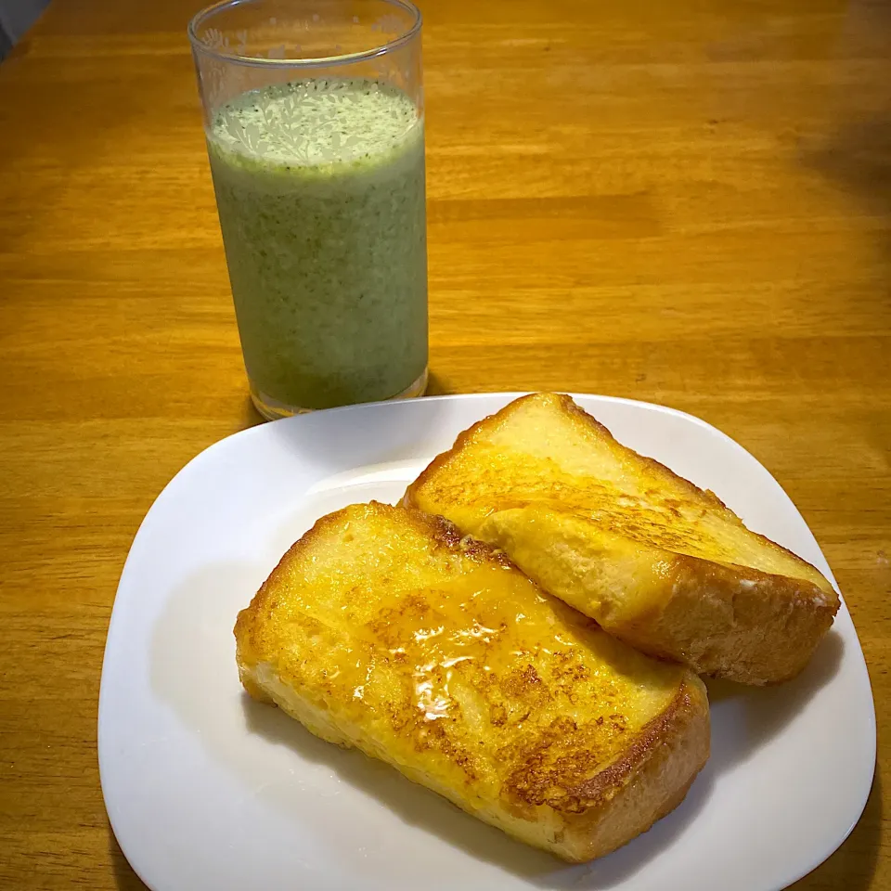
### What's the overall length of the drink? I need it in inches.
3.9

### Verify: width of the drink > 4 inches?
nope

### camera to the drink distance pls
I need it in inches.
16.5

